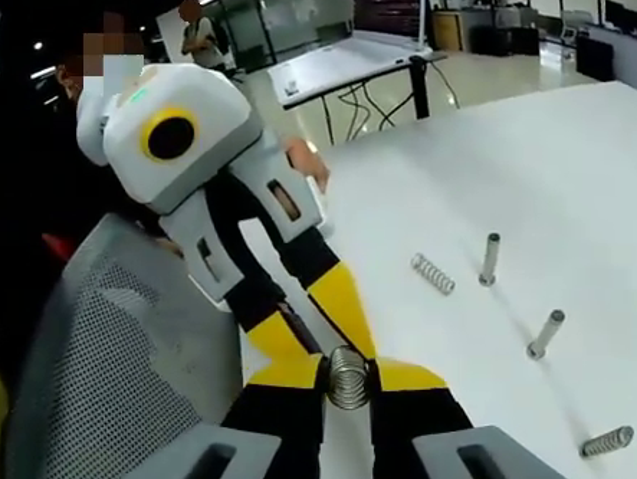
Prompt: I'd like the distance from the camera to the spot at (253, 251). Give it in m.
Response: approximately 0.394 m

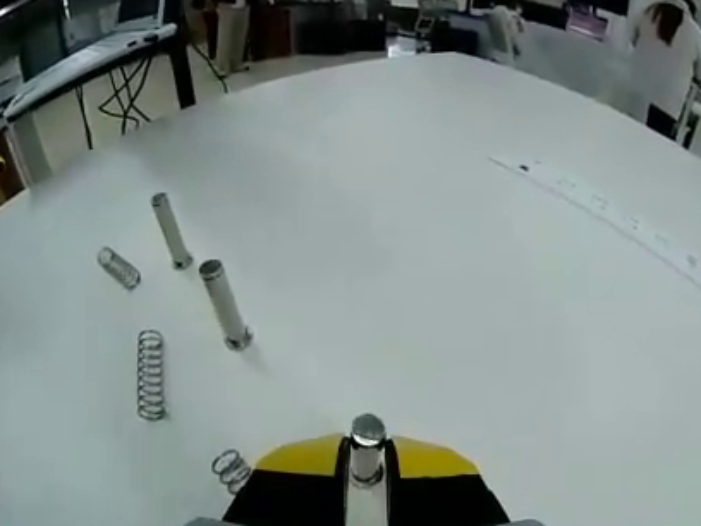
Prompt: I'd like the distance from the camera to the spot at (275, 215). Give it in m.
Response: approximately 0.291 m

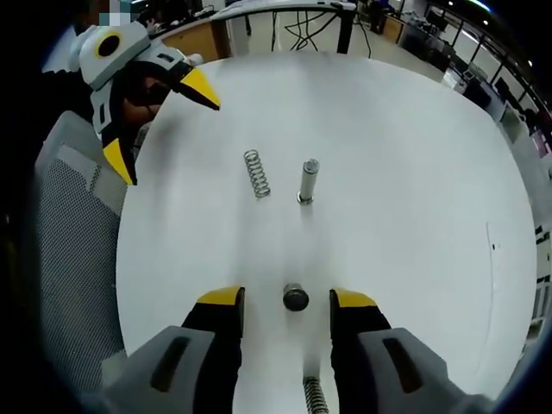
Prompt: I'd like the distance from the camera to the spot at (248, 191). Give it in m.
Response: approximately 0.183 m

